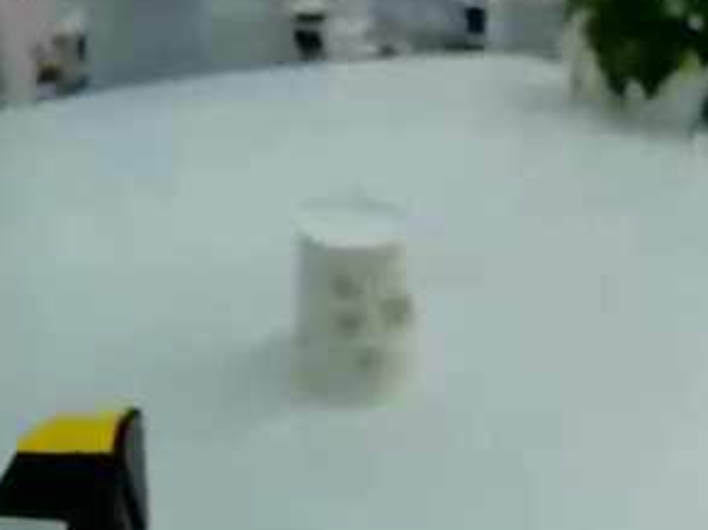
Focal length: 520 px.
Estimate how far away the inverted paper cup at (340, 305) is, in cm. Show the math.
Real size ≈ 5.4 cm
Opposite edges: (298, 305), (412, 305)
Apparent size = 412 − 298 = 114 px
Distance from the camera = focal length × real size / apparent size = 520 × 5.4 / 114 = 24.6 cm
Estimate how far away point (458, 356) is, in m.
0.277
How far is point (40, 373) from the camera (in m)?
0.220
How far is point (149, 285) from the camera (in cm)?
31.0
